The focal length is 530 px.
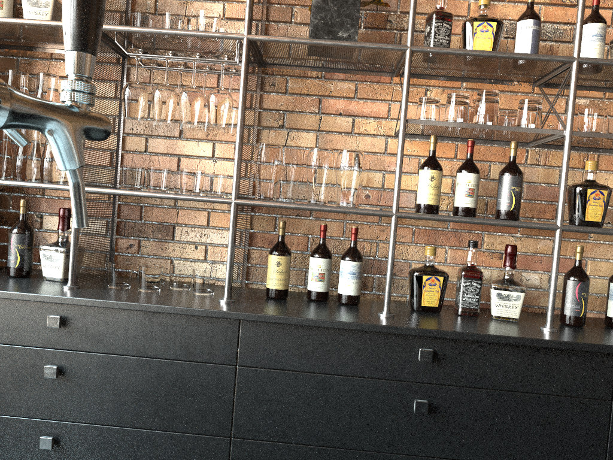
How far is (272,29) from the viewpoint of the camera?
2.20 m

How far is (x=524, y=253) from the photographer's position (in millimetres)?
2203

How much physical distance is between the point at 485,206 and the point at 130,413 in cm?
157

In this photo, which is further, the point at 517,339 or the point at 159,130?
the point at 159,130

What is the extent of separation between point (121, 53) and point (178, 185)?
61 cm

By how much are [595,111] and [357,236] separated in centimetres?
98

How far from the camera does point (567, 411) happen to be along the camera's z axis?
5.65 ft

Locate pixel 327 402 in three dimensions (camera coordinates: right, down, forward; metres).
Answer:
(0.07, 0.57, 1.75)

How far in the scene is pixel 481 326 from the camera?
1811 millimetres

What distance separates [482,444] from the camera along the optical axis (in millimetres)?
1736

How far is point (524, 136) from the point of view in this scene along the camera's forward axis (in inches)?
85.4

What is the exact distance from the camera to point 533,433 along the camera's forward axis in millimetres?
1728

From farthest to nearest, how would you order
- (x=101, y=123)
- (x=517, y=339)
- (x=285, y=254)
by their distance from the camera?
1. (x=285, y=254)
2. (x=517, y=339)
3. (x=101, y=123)

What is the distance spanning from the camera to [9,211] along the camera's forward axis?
2277 mm

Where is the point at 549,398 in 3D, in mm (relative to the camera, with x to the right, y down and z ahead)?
(789, 545, 1722)

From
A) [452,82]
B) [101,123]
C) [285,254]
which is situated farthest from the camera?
[452,82]

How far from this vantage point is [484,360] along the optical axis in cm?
172

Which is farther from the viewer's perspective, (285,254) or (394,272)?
(394,272)

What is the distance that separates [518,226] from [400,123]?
0.54 meters

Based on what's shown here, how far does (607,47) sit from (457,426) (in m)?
1.62

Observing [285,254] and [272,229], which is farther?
[272,229]

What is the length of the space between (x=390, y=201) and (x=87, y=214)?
189cm

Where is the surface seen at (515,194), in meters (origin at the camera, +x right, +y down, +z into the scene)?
(0.76, -0.13, 1.94)
